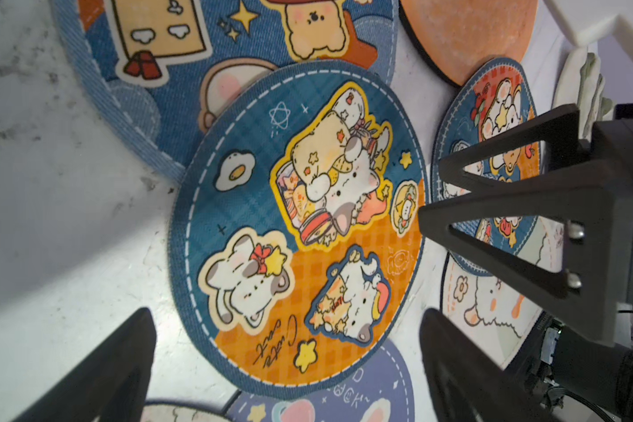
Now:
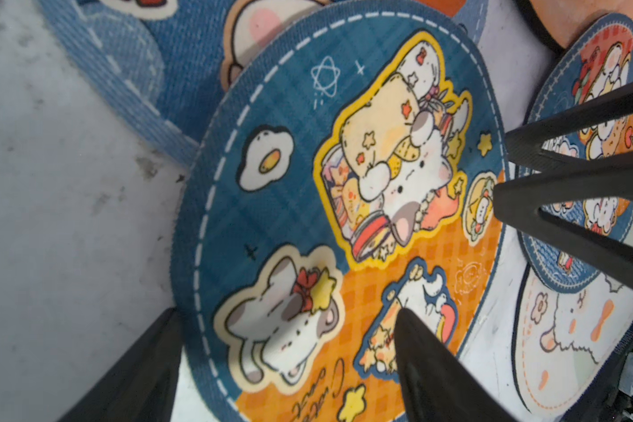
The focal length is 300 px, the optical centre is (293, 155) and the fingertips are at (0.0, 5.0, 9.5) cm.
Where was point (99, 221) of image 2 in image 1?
[116, 220]
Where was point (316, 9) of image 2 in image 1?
[270, 72]
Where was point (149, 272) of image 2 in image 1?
[150, 255]
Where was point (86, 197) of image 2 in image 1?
[108, 205]
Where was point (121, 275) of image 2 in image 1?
[130, 259]
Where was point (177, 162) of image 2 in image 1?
[169, 180]
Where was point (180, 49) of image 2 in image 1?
[171, 104]
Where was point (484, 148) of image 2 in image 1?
[406, 162]
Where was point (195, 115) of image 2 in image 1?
[181, 148]
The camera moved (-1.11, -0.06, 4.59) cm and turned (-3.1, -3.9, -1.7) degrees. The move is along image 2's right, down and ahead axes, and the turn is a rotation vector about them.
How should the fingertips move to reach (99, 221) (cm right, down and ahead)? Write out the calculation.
Match in image 1: (116, 220)
Lens distortion: small
With the camera's turn undone = (116, 220) rotated by (3.1, 3.9, 1.7) degrees = (143, 196)
Shift in x = 143 - 99 = 44 px
Pixels from centre = 143 - 293 = -150 px
Depth = (focal length × move right - pixels from centre × move ahead) / shift = (300 × (-1.11) - (-150) × 4.59) / 44 = (-333 - (-688.5)) / 44 = 355.5 / 44 = 8.1 cm
Right of the camera = (x - centre x) × depth / focal length = (99 - 293) × 8.1 / 300 = -5.2 cm
Down from the camera = (y - centre y) × depth / focal length = (221 - 155) × 8.1 / 300 = 1.8 cm
Offset = (right, down, depth) - fingertips = (-5.2, 1.8, 8.1) - (0.0, 5.0, 9.5) = (-5.2, -3.2, -1.4) cm
Is that point where the fingertips would close? no
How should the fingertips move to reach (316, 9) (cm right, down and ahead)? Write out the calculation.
Match in image 1: (270, 72)
Lens distortion: small
With the camera's turn undone = (270, 72) rotated by (3.1, 3.9, 1.7) degrees = (293, 54)
Shift in y = 54 - 9 = 45 px
Pixels from centre = 54 - 155 = -101 px
Depth = (focal length × move down - pixels from centre × move ahead) / shift = (300 × (-0.06) - (-101) × 4.59) / 45 = (-18 - (-463.59)) / 45 = 445.59 / 45 = 9.9 cm
Right of the camera ≈ 0.8 cm
Down from the camera ≈ -4.6 cm
Offset = (right, down, depth) - fingertips = (0.8, -4.6, 9.9) - (0.0, 5.0, 9.5) = (0.8, -9.6, 0.4) cm
Is that point where the fingertips would close? no
